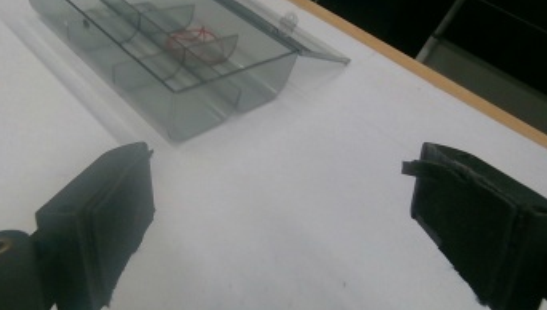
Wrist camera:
Question: Order point (530, 173) and point (413, 64) by distance to the camera: which is closest?
Answer: point (530, 173)

Question: I'd like the distance from the camera to point (544, 42). Report lengths in centimetres. No need to be exact. Number only.
Answer: 136

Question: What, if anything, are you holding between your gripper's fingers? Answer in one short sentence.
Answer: I'm not holding anything; the gripper is open and empty.

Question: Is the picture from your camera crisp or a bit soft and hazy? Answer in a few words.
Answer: A bit soft and hazy

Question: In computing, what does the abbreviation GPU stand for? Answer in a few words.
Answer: Graphics processing unit

Question: Which of point (107, 2) and point (365, 74) is at the greater distance from the camera?
Answer: point (365, 74)

Question: The box @ (157, 48) is how far from the camera (centimetres)? No need to be exact. Number only.
Answer: 28

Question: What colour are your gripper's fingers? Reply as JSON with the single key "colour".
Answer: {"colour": "black"}

